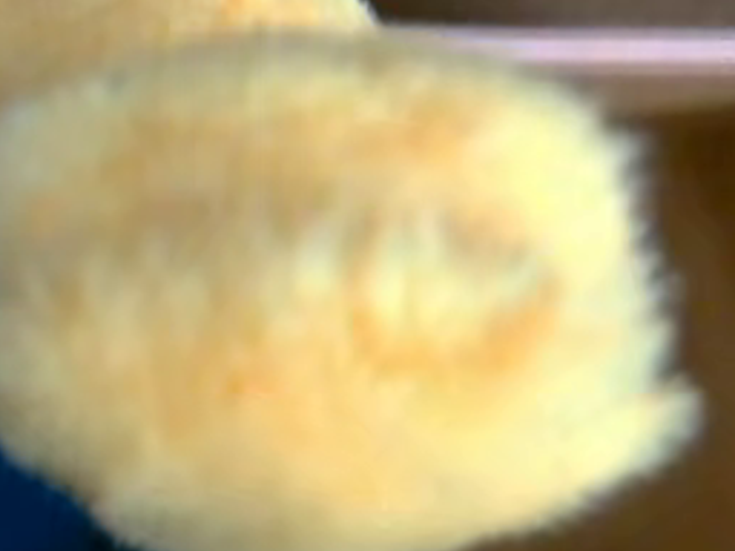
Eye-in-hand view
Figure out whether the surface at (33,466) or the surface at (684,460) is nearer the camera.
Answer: surface at (33,466)
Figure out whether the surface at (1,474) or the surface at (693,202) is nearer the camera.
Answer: surface at (1,474)
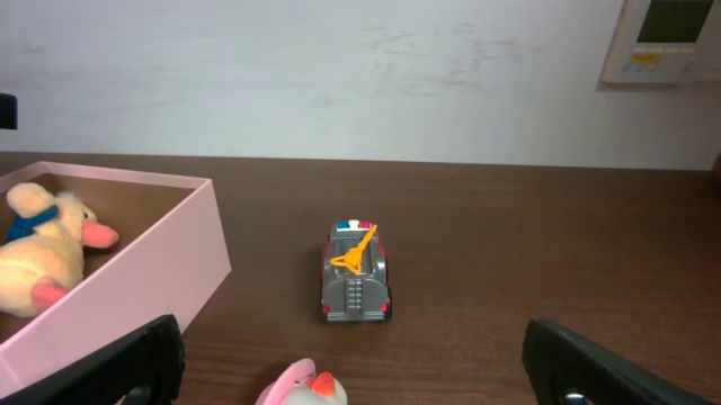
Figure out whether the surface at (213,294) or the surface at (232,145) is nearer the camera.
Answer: surface at (213,294)
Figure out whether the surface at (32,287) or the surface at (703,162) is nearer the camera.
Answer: surface at (32,287)
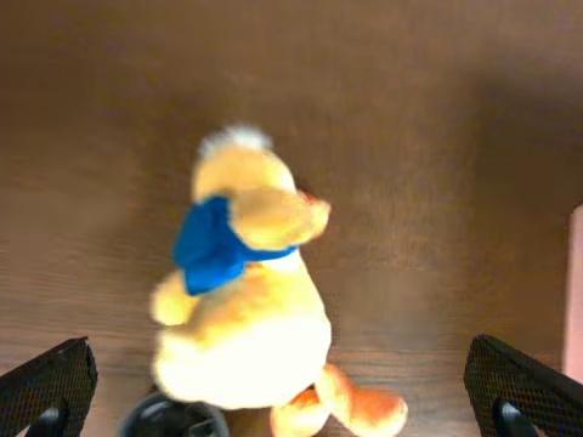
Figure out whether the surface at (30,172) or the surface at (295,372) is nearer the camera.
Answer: surface at (295,372)
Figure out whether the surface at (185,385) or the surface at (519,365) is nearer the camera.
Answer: surface at (519,365)
